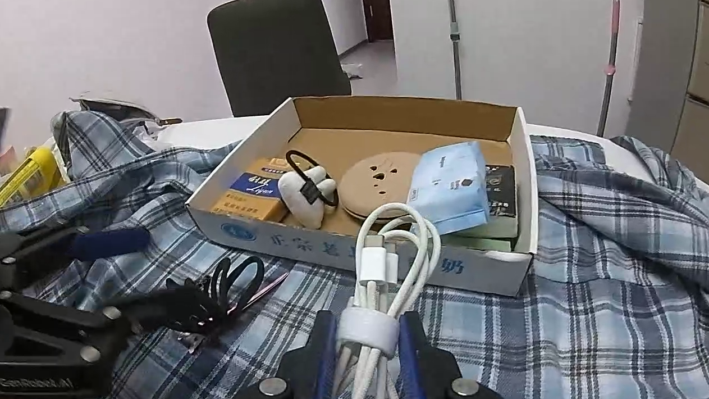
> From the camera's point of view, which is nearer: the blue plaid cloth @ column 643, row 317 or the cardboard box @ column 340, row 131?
The blue plaid cloth is closer to the camera.
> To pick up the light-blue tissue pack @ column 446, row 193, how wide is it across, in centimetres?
Close to 4.3 centimetres.
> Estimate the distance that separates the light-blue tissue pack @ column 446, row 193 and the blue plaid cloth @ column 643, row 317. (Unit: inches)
Just about 6.1 inches.
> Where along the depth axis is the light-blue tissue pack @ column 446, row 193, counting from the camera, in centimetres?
Roughly 17.6 centimetres from the viewpoint.
